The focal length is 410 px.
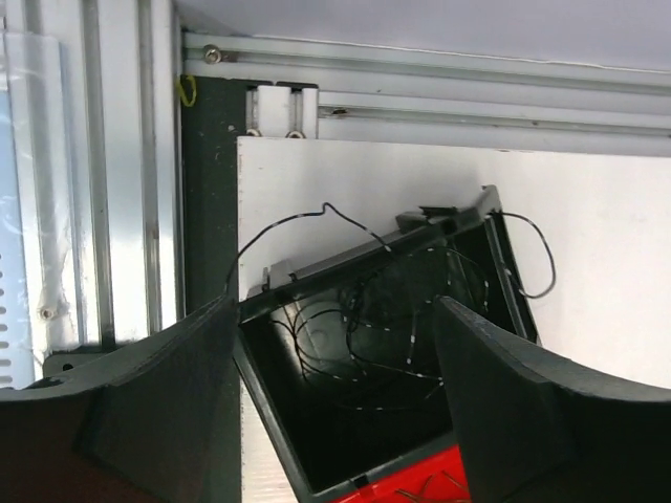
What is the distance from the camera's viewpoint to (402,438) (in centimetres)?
23.5

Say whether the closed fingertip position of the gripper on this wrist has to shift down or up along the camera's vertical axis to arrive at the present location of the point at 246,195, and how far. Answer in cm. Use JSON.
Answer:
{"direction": "up", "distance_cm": 5.7}

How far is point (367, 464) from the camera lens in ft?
0.726

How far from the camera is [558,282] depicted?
301 millimetres

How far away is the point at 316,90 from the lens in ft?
0.890

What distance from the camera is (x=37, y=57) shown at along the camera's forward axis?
231mm

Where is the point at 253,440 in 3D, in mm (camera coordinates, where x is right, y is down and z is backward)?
(-60, 128, -288)

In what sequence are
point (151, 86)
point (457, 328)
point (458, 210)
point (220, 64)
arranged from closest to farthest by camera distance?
point (457, 328)
point (458, 210)
point (151, 86)
point (220, 64)

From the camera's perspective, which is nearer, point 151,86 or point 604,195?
point 151,86

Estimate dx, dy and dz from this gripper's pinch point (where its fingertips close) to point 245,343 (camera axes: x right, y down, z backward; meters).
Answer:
(-0.045, 0.025, -0.056)

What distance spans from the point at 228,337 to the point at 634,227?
0.310 metres

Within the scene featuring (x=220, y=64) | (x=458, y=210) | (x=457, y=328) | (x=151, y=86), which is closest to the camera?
(x=457, y=328)

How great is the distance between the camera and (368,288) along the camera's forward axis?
280 millimetres

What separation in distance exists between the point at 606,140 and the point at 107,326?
366 mm

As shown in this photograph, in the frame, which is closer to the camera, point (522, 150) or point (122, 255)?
point (122, 255)

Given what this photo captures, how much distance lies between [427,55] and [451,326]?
0.719ft

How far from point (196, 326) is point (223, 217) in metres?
0.166

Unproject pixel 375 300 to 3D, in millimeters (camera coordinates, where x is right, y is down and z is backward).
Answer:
(25, 29, -282)

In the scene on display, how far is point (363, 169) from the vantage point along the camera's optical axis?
270mm

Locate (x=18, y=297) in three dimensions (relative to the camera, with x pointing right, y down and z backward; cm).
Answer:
(-19.3, 2.3, -24.5)

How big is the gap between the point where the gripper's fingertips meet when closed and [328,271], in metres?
0.053

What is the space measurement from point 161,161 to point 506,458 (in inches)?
9.37

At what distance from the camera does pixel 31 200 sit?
9.53 inches

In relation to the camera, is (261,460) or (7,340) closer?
(7,340)

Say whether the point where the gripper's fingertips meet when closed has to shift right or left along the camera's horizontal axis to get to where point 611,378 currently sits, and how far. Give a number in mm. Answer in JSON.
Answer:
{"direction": "right", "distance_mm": 54}

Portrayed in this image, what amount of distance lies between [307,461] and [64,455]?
18.7 cm

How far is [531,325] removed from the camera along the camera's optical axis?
246mm
